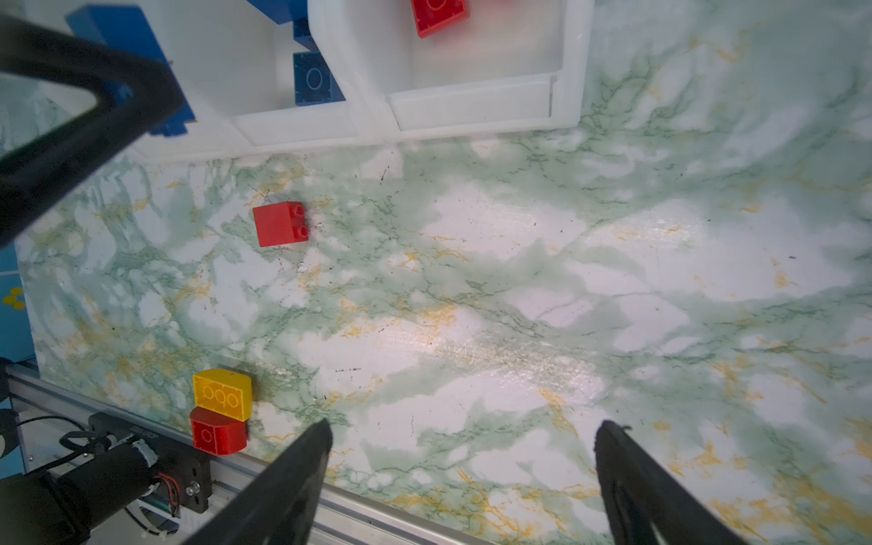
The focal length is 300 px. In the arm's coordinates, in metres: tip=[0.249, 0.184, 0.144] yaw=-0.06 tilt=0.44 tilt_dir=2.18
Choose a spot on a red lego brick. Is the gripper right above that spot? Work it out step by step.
Red lego brick: at (279, 220)
Going straight down, the gripper lands at: (507, 317)
Error right in the picture ~ -0.182 m
Error up in the picture ~ 0.067 m
Picture right, in the arm's axes = (cos(yaw), sin(yaw)) = (cos(-0.06), sin(-0.06)) = (0.998, -0.060)
Picture up, in the arm's axes = (-sin(yaw), cos(yaw)) = (0.060, 0.998)
Move = error right * picture right + error up * picture up = -0.182 * (0.998, -0.060) + 0.067 * (0.060, 0.998) = (-0.178, 0.078) m
Goal = tip + move = (0.249, 0.184) + (-0.178, 0.078) = (0.071, 0.262) m
Distance to move = sqrt((-0.178)**2 + 0.078**2) = 0.194 m
Lined up (within 0.02 m)? 0.194 >= 0.02, so no
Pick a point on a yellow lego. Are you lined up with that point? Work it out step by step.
Yellow lego: at (222, 388)
Going straight down, the gripper lands at: (507, 317)
Error right in the picture ~ -0.268 m
Error up in the picture ~ -0.081 m
Picture right, in the arm's axes = (cos(yaw), sin(yaw)) = (cos(-0.06), sin(-0.06)) = (0.998, -0.060)
Picture up, in the arm's axes = (-sin(yaw), cos(yaw)) = (0.060, 0.998)
Move = error right * picture right + error up * picture up = -0.268 * (0.998, -0.060) + (-0.081) * (0.060, 0.998) = (-0.272, -0.065) m
Goal = tip + move = (0.249, 0.184) + (-0.272, -0.065) = (-0.023, 0.119) m
Distance to move = sqrt((-0.272)**2 + (-0.065)**2) = 0.280 m
Lined up (within 0.02 m)? 0.280 >= 0.02, so no
